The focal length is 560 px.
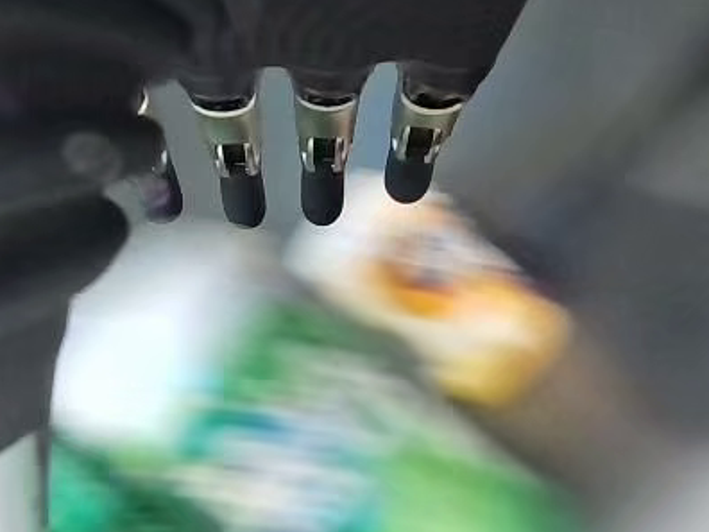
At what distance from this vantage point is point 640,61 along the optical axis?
0.226 m

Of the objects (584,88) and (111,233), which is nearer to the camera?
(111,233)

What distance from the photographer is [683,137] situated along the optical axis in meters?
0.217

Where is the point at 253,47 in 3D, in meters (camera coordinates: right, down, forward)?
(-0.013, -0.029, 0.074)

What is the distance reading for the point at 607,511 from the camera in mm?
181

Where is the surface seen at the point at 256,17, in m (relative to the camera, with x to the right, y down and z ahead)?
(-0.012, -0.030, 0.068)

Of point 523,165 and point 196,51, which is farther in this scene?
point 523,165

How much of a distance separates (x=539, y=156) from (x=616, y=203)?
3.4 centimetres

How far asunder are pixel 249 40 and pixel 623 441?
0.569ft

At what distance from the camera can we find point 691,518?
0.171m

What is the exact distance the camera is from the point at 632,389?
19.3 cm

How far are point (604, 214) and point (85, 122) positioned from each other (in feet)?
0.666

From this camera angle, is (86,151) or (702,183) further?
(702,183)

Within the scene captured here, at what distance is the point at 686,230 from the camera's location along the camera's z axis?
0.680 feet

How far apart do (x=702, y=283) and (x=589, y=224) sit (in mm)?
41

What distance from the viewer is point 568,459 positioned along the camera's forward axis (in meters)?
0.191

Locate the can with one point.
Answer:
[305, 468]

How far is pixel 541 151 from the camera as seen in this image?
0.232 m

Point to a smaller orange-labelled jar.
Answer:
[446,292]
